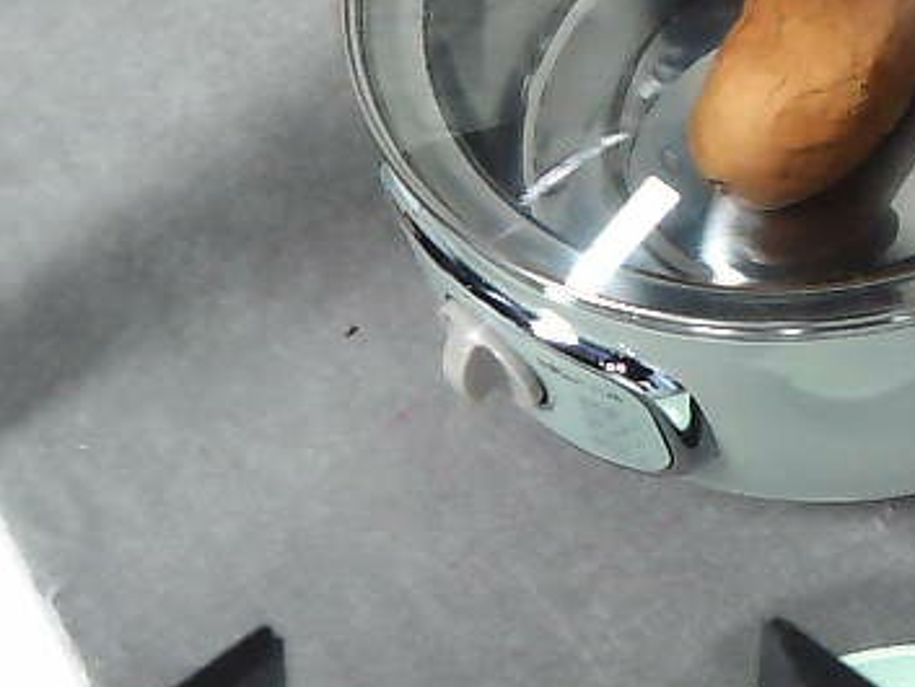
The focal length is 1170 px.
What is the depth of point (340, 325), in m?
0.448
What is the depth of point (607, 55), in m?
0.410
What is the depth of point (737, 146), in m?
0.330
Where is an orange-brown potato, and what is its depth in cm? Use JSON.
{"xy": [820, 53], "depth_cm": 31.6}
